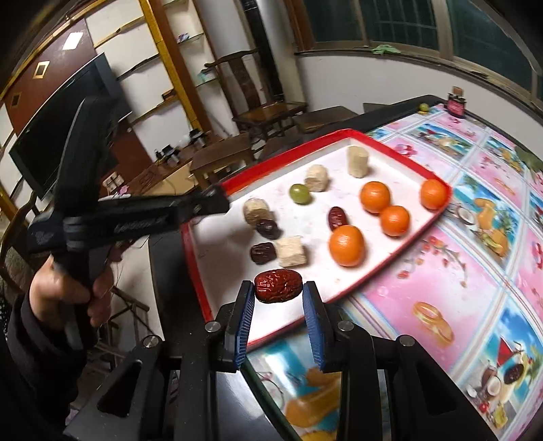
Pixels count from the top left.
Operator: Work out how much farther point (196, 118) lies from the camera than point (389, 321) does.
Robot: about 1.440 m
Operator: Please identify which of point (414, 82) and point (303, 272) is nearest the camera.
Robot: point (303, 272)
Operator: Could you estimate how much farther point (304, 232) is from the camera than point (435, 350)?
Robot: about 0.107 m
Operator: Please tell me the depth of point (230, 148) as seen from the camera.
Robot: about 1.097 m
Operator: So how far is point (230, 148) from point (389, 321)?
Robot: about 1.157 m
